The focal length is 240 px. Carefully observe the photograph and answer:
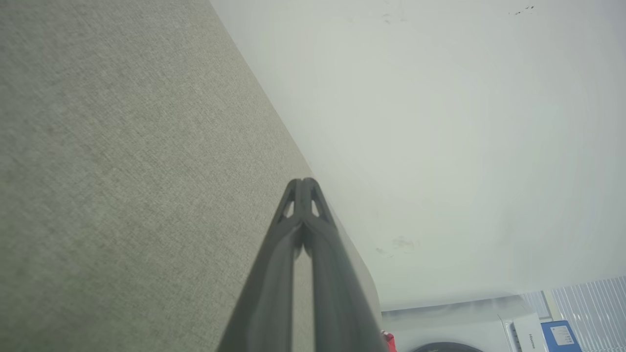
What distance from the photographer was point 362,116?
620mm

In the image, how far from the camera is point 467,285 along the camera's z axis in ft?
3.319

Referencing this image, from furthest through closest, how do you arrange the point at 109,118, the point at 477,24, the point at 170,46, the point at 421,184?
the point at 421,184 > the point at 477,24 > the point at 170,46 > the point at 109,118

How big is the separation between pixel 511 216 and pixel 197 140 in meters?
0.969

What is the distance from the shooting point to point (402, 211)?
799 mm

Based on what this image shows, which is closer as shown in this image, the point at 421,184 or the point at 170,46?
the point at 170,46

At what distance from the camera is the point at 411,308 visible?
1.160 metres

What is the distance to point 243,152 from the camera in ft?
0.919

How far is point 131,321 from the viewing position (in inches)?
5.25

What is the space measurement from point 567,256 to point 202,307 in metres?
1.272

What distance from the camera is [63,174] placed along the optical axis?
0.405ft

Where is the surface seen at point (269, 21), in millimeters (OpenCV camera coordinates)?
(-91, -315, 514)

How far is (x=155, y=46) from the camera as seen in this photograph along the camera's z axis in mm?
211

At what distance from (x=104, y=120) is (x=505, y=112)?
765 mm

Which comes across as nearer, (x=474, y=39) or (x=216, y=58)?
(x=216, y=58)

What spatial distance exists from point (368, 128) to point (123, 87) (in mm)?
552

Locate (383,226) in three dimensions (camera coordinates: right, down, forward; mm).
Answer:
(254, 210, 846)

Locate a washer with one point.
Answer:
(455,320)
